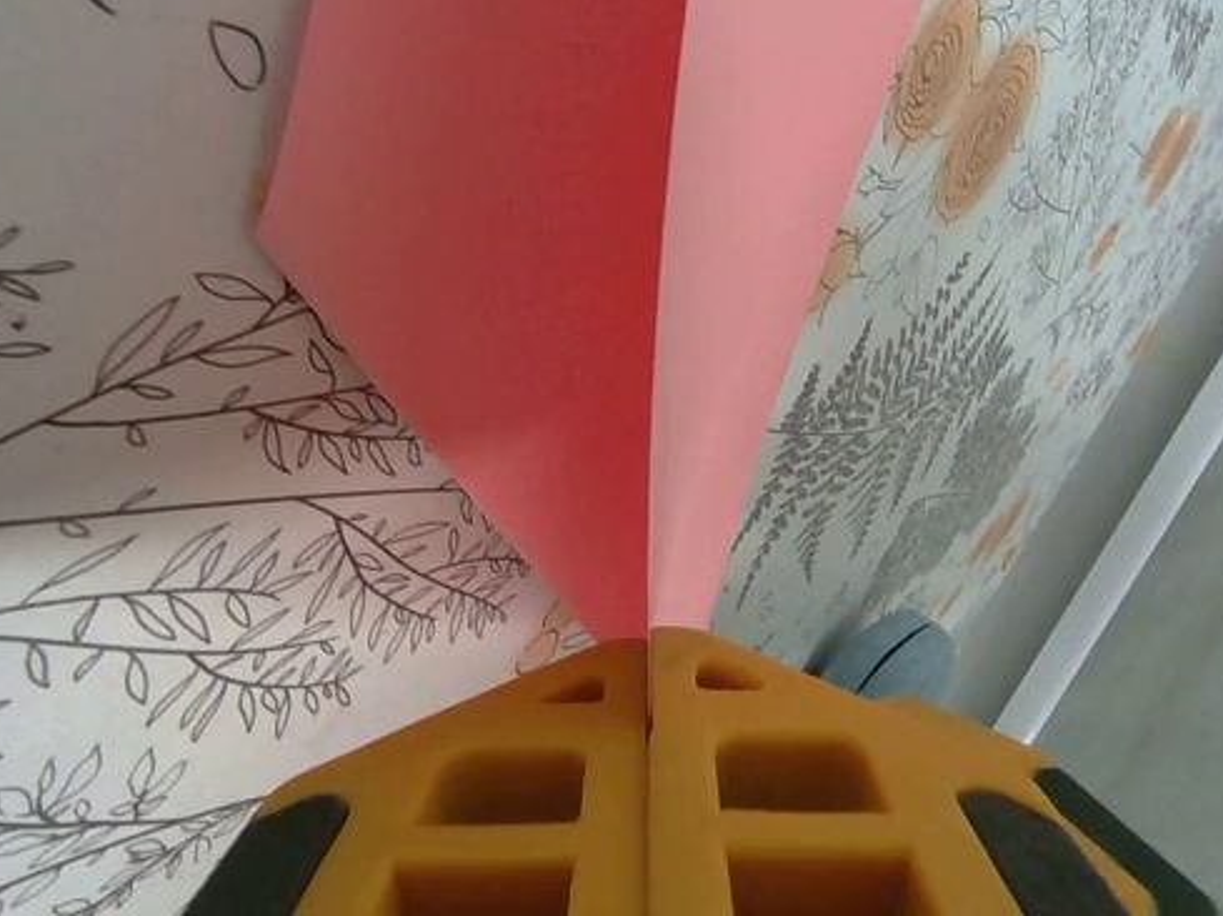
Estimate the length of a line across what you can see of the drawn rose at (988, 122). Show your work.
Physical span ~ 3.8 cm
Opposite edges: (942, 216), (1028, 44)
Apparent span = sqrt((1028 - 942)**2 + (216 - 44)**2) = 192 px
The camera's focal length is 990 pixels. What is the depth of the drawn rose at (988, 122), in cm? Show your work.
Distance = focal length * physical span / apparent span = 990 * 3.8 / 192 = 19.6 cm
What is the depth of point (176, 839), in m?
0.11
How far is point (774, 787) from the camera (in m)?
0.07
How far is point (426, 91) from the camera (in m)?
0.07
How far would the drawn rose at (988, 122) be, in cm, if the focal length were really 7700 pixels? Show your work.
Distance = focal length * physical span / apparent span = 7700 * 3.8 / 192 = 152.4 cm
